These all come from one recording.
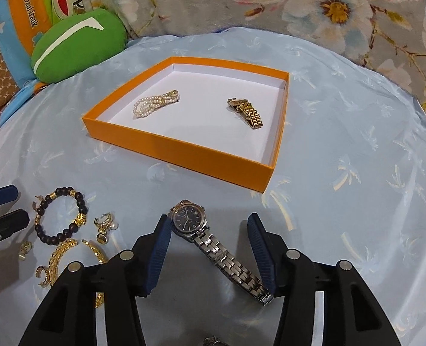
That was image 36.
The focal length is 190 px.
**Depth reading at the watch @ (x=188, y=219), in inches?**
about 5 in

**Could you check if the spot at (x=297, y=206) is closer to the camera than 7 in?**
yes

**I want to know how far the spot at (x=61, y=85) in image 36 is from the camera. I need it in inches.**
about 14 in

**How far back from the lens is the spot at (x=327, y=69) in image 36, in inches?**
about 11 in

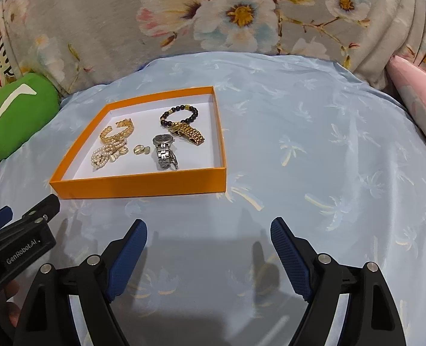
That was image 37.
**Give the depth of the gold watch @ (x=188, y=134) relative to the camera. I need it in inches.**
about 9 in

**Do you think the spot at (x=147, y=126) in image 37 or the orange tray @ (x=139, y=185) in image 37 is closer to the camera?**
the orange tray @ (x=139, y=185) in image 37

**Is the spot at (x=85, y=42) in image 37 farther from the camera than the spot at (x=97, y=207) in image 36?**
yes

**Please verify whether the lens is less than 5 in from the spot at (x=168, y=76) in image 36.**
no

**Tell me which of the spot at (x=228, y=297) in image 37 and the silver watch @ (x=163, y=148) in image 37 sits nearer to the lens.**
the spot at (x=228, y=297) in image 37

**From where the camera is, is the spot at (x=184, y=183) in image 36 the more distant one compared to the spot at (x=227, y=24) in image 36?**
no

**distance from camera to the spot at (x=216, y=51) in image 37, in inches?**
about 16 in

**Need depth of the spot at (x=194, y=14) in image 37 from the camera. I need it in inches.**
about 13 in

